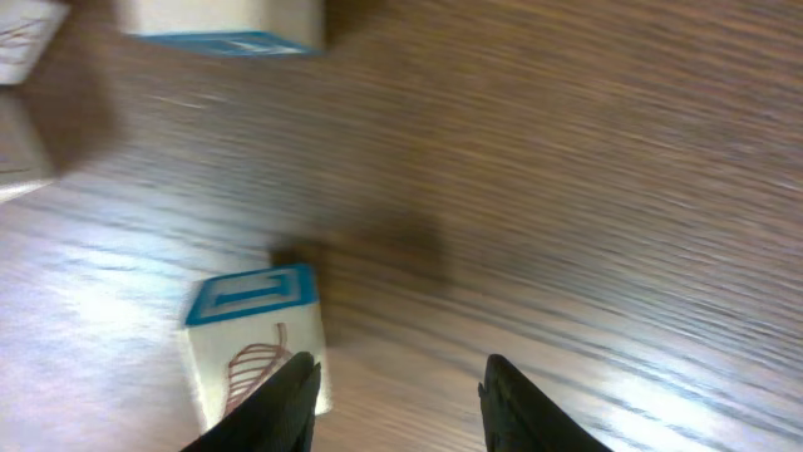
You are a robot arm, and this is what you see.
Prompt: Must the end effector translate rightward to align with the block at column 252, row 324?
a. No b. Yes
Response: a

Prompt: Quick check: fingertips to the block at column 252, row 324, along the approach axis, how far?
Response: 0.006 meters.

